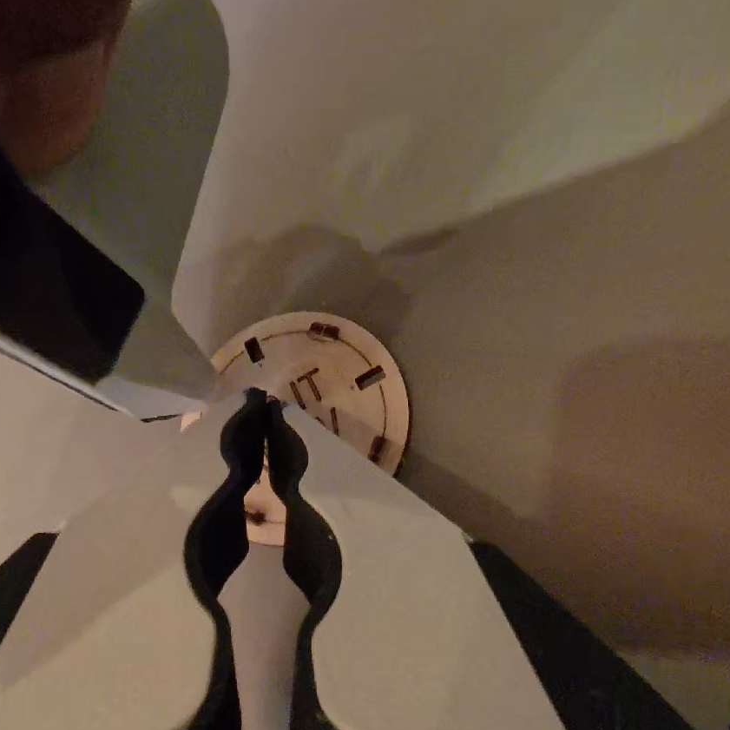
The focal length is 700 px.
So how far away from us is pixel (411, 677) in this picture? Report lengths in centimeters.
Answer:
The camera is 7.3 cm from pixel (411, 677).
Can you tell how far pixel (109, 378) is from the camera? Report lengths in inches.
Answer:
About 3.6 in.
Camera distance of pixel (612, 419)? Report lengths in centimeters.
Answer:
Pixel (612, 419) sits about 13.9 cm away.
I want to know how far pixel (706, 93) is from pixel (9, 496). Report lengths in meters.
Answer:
Roughly 0.179 m in a straight line.
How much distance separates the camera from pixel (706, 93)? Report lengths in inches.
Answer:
I'd estimate 6.3 in.
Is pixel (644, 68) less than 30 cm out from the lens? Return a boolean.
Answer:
True
